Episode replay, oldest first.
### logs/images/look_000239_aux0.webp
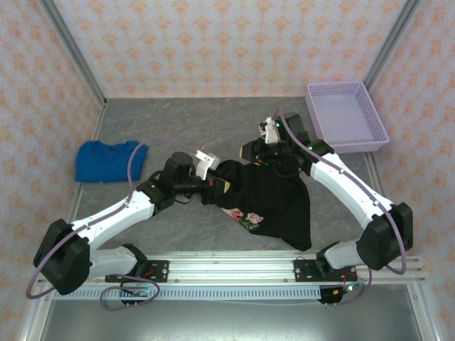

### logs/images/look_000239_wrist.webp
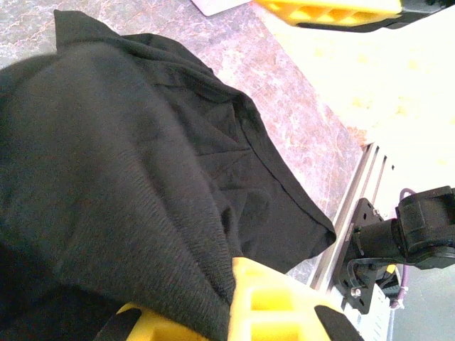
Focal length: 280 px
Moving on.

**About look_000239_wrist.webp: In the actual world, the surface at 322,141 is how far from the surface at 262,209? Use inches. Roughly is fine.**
~9 inches

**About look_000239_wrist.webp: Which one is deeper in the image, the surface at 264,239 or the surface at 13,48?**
the surface at 264,239

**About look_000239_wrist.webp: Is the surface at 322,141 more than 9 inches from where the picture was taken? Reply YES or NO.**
YES

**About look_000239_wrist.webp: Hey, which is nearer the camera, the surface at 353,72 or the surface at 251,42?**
the surface at 251,42

